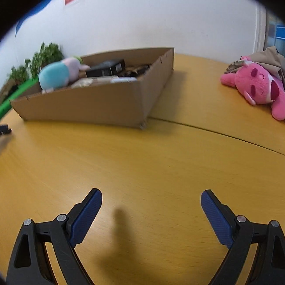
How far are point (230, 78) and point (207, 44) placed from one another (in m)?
0.581

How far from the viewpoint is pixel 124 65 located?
1.274 feet

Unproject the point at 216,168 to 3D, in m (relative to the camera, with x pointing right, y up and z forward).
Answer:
(0.086, -0.029, 0.139)

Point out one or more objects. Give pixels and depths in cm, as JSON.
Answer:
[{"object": "teal plush", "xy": [54, 75], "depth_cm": 31.4}]

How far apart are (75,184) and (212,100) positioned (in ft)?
0.934

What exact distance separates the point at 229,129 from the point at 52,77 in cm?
46.8

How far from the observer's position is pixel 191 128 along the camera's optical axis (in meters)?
0.187

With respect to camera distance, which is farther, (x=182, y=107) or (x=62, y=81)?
(x=62, y=81)

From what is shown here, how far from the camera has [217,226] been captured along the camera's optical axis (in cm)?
6.6

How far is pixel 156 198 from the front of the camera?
123mm

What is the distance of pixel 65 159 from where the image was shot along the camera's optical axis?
166 mm

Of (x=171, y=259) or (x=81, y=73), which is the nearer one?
(x=171, y=259)

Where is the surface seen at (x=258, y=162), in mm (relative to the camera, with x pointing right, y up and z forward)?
(160, -25, 133)

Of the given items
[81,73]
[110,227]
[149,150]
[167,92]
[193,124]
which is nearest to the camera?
[110,227]

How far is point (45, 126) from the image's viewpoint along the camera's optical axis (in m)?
0.232

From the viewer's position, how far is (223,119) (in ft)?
0.653

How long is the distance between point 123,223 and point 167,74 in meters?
0.321

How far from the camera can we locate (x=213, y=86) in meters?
0.303
